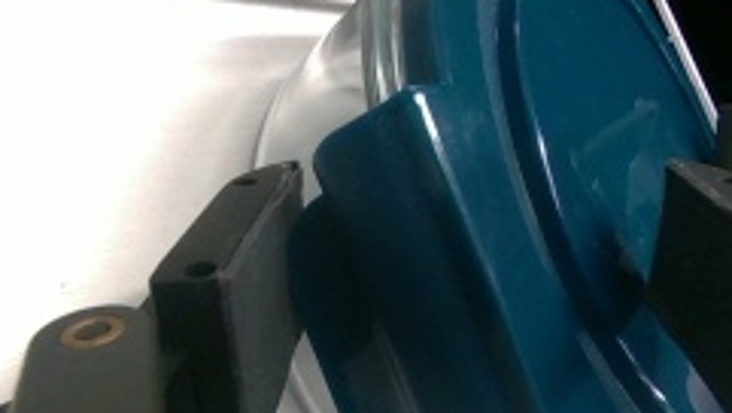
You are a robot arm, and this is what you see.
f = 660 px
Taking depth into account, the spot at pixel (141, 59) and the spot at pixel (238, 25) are 0.03 m apart.
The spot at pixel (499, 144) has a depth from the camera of 0.09 m.
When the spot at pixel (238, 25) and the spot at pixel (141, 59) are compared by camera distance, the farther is the spot at pixel (238, 25).
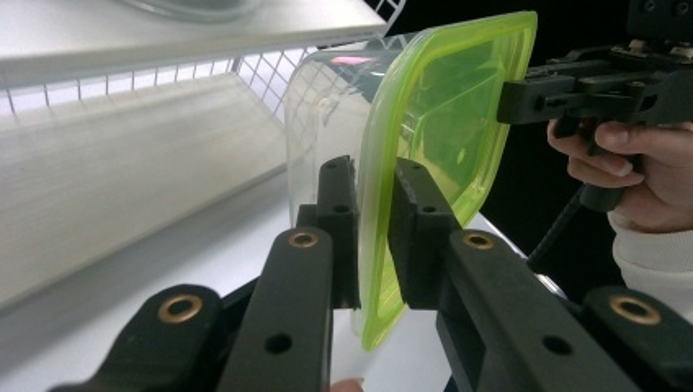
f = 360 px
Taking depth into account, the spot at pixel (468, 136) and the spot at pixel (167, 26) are 0.17 m apart.
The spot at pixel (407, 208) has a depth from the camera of 0.09 m.
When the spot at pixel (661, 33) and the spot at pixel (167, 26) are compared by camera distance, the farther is the spot at pixel (661, 33).
